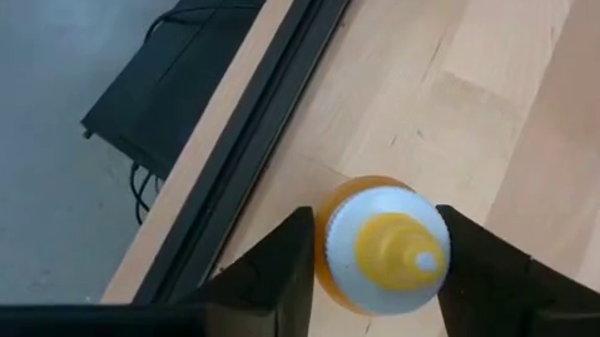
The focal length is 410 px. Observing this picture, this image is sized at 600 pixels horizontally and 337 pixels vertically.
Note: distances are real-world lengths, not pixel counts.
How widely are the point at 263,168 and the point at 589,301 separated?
0.456 feet

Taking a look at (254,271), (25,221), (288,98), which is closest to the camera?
(254,271)

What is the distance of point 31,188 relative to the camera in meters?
1.031

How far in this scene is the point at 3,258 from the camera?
39.79 inches

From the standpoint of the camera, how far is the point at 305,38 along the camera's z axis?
180 mm

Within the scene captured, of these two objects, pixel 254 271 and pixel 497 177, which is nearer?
pixel 254 271

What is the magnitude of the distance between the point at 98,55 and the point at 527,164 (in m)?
1.122

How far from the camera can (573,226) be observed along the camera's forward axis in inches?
6.96

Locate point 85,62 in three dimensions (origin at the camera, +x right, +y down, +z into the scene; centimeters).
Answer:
(-54.1, -27.2, 107.0)

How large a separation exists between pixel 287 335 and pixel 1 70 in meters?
1.279

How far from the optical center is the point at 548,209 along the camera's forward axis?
0.178 metres

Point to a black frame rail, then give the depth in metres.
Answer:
[272,122], 0.175 metres

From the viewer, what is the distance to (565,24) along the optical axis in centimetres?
18.9

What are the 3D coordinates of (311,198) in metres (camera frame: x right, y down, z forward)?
(0.006, 0.013, 0.183)

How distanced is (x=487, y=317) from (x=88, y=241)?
1091 millimetres

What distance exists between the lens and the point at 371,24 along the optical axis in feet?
0.631

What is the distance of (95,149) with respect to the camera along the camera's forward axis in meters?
1.040

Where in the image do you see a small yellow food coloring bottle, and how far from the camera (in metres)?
[381, 259], 0.081 metres

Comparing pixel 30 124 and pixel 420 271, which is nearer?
pixel 420 271
